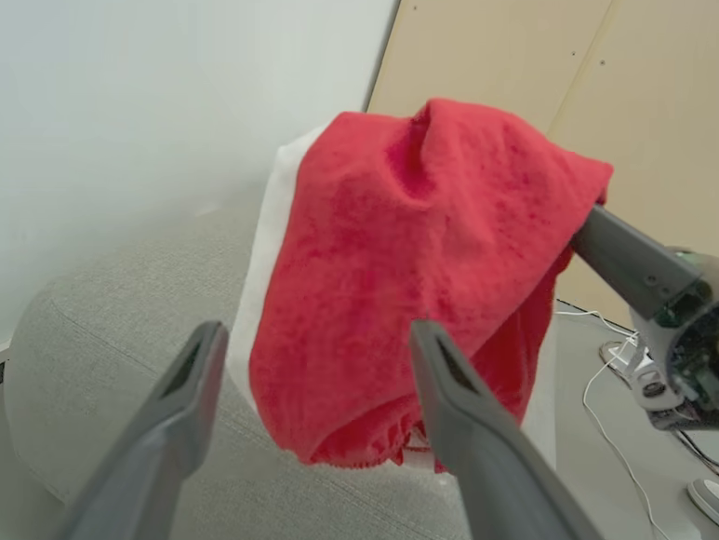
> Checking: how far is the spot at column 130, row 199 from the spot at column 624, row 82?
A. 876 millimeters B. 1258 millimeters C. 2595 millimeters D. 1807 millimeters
B
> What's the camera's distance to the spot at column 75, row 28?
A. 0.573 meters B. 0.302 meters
A
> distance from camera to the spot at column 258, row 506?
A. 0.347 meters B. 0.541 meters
A
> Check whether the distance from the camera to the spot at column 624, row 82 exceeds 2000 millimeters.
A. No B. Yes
A
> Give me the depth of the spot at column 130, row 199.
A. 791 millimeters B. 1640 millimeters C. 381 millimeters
A
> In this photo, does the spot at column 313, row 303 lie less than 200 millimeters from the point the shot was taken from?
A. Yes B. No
A
